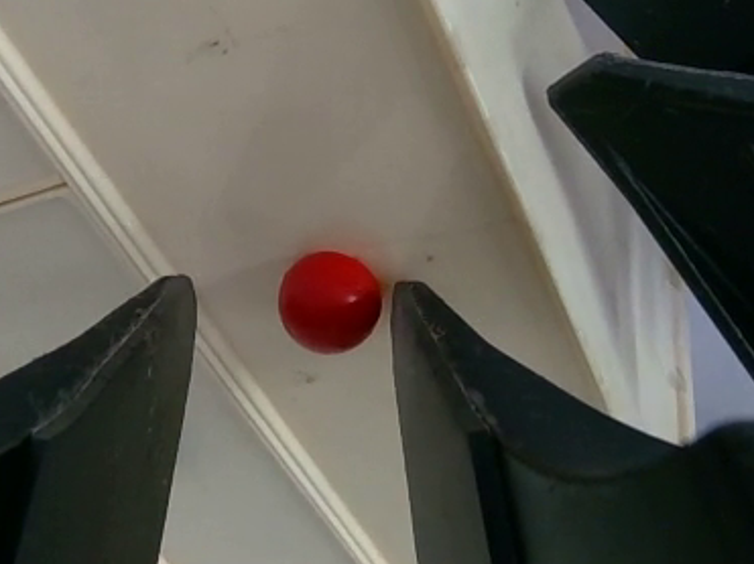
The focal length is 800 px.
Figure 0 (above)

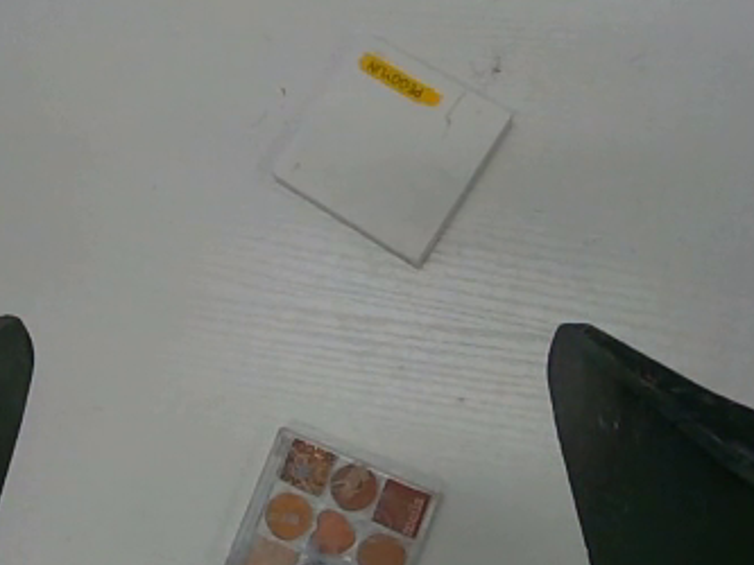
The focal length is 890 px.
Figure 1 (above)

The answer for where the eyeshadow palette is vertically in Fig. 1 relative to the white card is down.
